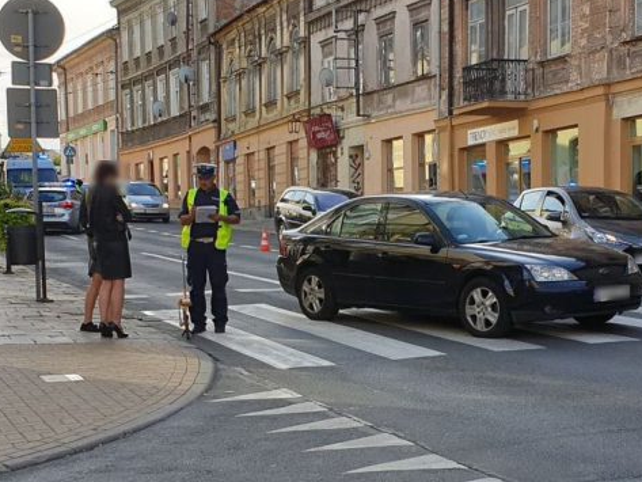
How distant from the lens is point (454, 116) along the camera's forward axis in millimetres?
29367

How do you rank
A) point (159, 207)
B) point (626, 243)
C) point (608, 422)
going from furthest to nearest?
point (159, 207), point (626, 243), point (608, 422)

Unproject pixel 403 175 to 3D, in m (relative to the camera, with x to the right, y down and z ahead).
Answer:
(2.68, -2.11, 32.68)

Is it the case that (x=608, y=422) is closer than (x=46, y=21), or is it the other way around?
(x=608, y=422)

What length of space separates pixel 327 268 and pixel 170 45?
44891 mm

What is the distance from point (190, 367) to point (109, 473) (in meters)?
3.02

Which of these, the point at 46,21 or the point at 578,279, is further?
the point at 46,21

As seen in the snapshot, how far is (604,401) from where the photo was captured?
7.00 metres

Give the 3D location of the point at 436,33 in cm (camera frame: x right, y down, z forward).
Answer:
(345, -621, 3014)

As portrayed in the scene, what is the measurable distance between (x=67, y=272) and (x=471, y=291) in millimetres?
10970

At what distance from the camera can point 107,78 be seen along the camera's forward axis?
214 feet

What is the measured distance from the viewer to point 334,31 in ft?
118

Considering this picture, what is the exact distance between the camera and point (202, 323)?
10717 millimetres

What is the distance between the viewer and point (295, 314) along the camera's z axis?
481 inches

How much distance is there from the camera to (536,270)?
9.52 metres

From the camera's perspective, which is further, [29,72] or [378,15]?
[378,15]

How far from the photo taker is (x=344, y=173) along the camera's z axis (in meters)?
36.3

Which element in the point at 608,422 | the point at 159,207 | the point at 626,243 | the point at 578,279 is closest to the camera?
the point at 608,422

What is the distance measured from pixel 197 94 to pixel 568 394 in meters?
45.8

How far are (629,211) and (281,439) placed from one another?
11.4m

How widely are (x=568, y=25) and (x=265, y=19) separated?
20378 mm

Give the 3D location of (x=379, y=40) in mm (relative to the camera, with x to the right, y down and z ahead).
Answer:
(1958, -6737, 33835)

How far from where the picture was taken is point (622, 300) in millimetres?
9889
